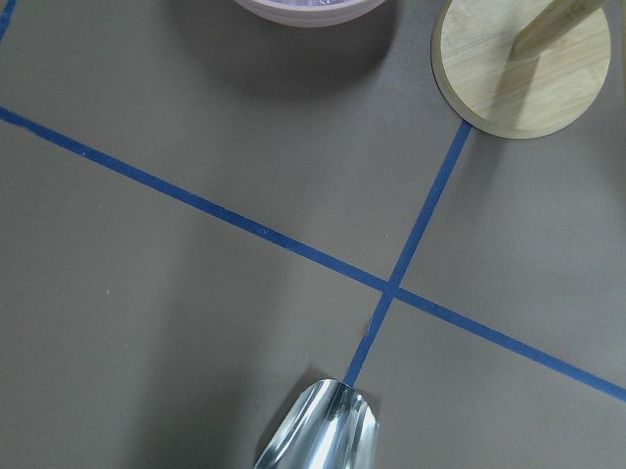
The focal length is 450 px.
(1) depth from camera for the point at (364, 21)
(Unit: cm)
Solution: 39.0 cm
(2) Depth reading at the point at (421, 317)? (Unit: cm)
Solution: 38.6 cm
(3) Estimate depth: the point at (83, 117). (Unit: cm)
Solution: 38.6 cm
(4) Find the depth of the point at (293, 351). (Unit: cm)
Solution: 38.5 cm
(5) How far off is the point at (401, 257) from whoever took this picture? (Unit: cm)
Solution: 38.7 cm
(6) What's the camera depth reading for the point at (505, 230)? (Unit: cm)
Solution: 38.8 cm
